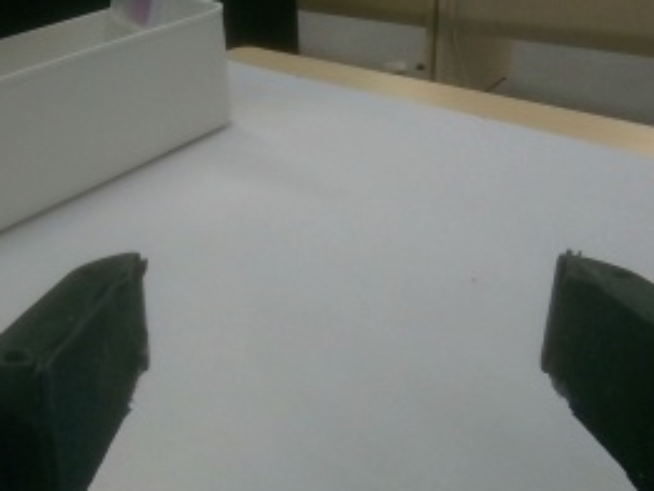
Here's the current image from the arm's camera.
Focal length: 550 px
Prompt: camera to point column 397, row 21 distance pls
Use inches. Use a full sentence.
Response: The depth of point column 397, row 21 is 69.9 inches.

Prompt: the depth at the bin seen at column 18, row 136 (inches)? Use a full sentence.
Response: The bin seen at column 18, row 136 lies at roughly 12.9 inches from the camera.

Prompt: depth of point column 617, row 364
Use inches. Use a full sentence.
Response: Judging by eye, point column 617, row 364 is 3.3 inches from the camera.

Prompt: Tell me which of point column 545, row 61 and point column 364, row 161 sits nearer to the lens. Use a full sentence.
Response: Of the two, point column 545, row 61 and point column 364, row 161, the one nearest the camera is point column 364, row 161.

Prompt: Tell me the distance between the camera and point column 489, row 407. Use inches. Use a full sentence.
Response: The depth of point column 489, row 407 is 8.8 inches.

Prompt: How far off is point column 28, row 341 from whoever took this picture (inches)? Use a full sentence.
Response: In this image, the depth of point column 28, row 341 is roughly 2.6 inches.

